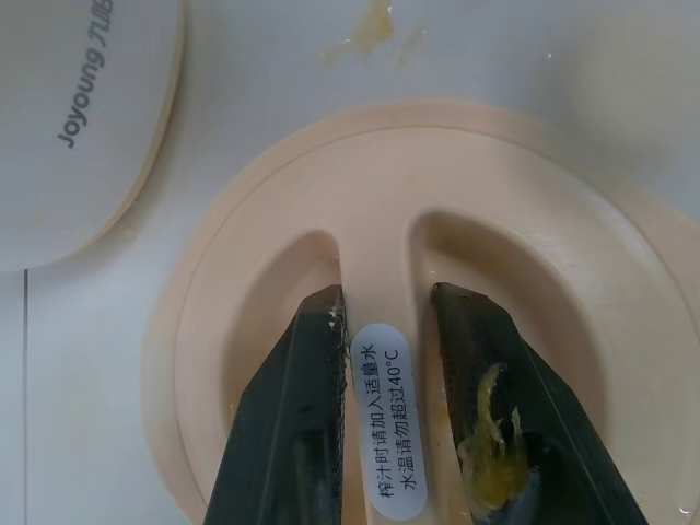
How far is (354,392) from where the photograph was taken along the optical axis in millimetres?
86

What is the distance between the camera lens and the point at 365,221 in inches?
3.91

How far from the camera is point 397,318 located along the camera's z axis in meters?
0.090

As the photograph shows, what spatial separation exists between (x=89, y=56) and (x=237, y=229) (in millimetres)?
59

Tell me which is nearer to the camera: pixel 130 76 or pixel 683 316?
pixel 683 316

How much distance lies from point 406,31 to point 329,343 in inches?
3.18

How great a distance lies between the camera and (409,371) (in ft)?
0.285

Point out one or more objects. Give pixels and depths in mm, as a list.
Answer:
- lid (438,219): 97 mm

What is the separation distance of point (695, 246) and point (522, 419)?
0.057m

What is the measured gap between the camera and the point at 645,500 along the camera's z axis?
0.270ft

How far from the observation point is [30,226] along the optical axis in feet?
0.414

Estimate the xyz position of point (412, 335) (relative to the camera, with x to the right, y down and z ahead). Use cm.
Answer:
(1.3, 1.5, 8.8)

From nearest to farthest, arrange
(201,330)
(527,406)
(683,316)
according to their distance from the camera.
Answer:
(527,406) → (683,316) → (201,330)

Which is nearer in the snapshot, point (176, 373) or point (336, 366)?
point (336, 366)

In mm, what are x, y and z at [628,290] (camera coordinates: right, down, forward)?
(57, 5, 87)

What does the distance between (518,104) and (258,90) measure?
6.9 centimetres

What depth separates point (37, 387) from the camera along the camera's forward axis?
149 mm

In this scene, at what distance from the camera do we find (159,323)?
12.2 centimetres
